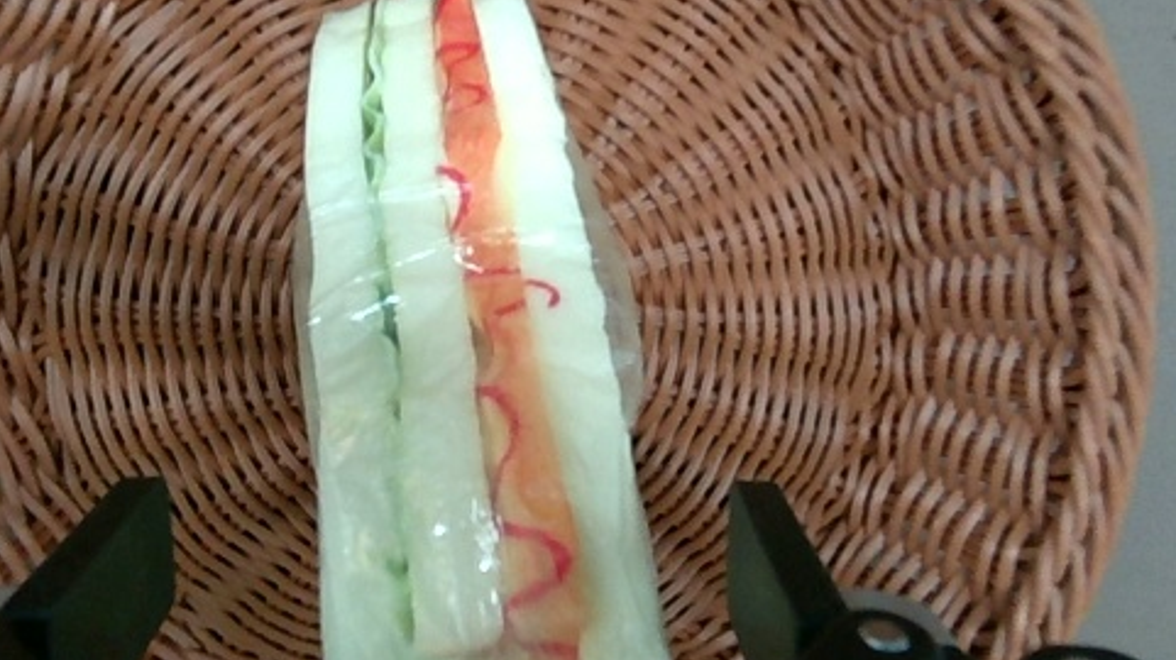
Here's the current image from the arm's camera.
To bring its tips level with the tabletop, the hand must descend 0.089 meters.
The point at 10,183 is 0.016 meters above the tabletop.
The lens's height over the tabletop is 0.248 meters.
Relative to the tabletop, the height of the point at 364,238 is 0.086 meters.
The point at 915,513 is 0.031 meters above the tabletop.
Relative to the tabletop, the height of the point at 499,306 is 0.097 meters.
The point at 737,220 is 0.015 meters above the tabletop.
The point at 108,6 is 0.018 meters above the tabletop.
